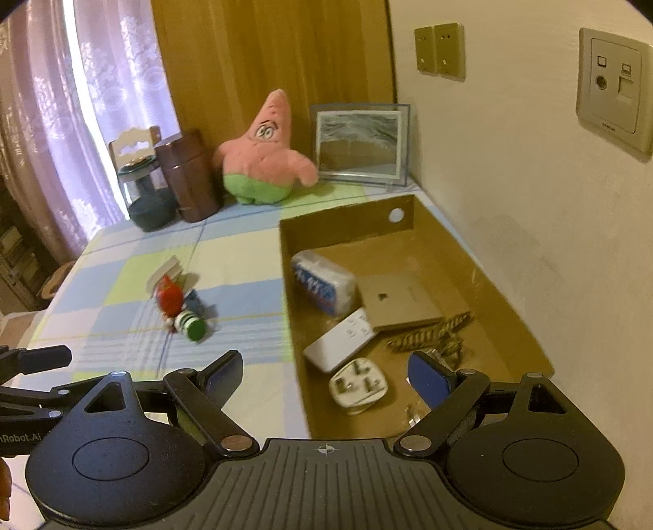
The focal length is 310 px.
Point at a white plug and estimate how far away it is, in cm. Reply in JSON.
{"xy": [358, 386], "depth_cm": 27.5}
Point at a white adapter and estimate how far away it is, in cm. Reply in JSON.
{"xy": [341, 345], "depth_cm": 31.5}
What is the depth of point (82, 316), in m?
0.436
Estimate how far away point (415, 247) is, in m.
0.447
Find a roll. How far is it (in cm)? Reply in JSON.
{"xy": [191, 323], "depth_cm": 35.7}
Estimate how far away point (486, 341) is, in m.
0.306
